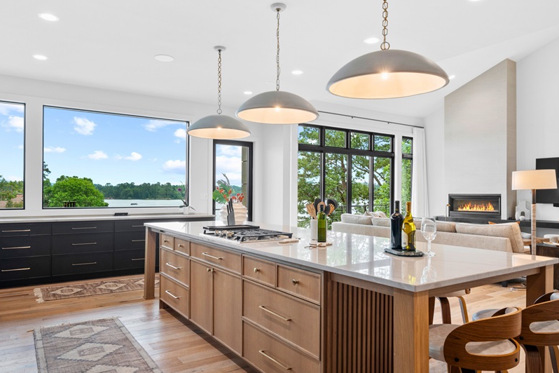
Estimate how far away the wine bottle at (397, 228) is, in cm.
223.6
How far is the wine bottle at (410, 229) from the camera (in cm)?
220.5
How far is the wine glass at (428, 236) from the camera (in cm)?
205.3
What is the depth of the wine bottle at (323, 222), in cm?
258.0
